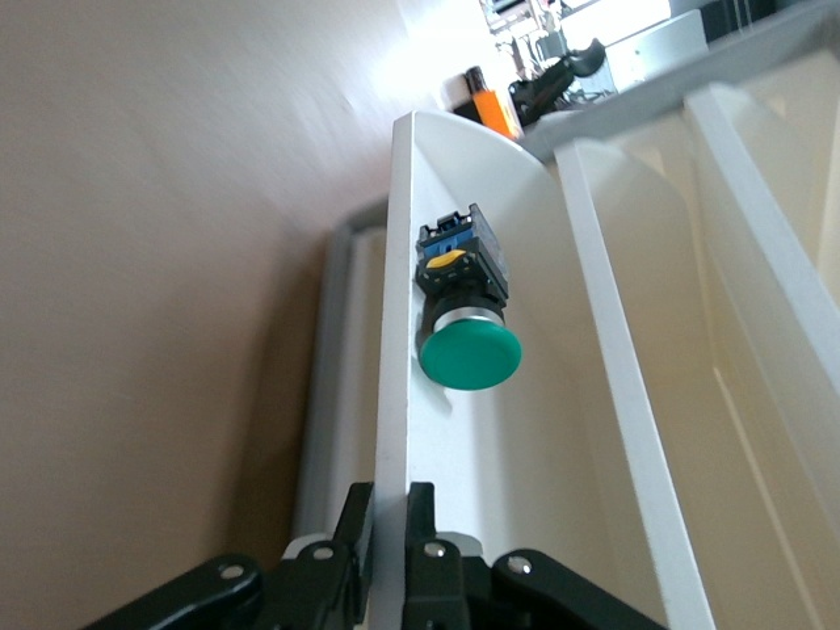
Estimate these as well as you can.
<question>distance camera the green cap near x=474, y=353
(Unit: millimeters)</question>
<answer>The z-distance from the camera to the green cap near x=474, y=353 is 195 mm.</answer>
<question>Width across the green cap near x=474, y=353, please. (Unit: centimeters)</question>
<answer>The green cap near x=474, y=353 is roughly 3.8 cm across.</answer>
